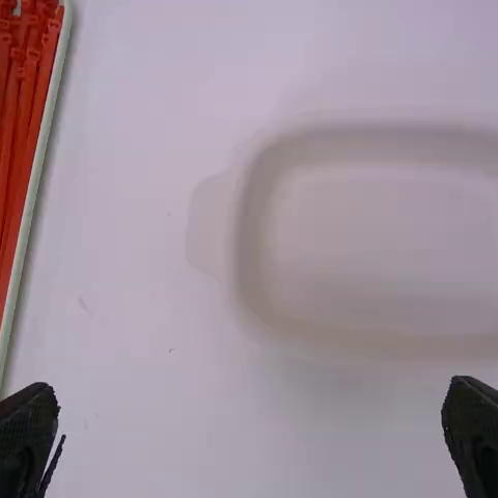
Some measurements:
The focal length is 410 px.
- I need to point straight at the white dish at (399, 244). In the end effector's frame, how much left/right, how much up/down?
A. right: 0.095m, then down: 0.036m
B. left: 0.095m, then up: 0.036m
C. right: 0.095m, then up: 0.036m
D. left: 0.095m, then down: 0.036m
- A
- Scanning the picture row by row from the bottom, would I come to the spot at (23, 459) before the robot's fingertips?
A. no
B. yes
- B
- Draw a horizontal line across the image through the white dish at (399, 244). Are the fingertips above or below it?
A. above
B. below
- B
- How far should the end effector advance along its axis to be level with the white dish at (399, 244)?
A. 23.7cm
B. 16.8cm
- B
